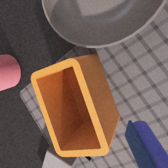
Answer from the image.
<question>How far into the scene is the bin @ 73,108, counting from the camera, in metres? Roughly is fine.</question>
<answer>0.25</answer>
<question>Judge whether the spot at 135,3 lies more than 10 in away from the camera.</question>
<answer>no</answer>
